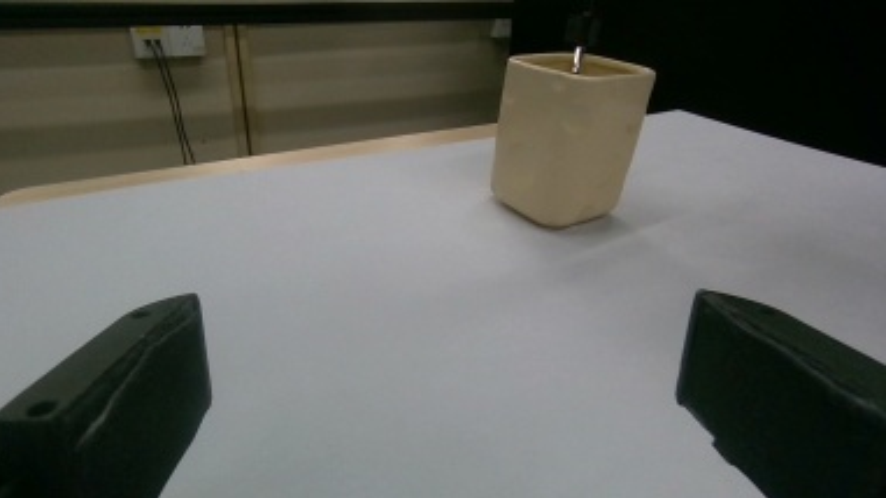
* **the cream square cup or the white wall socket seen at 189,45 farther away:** the white wall socket
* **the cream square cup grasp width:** 4in
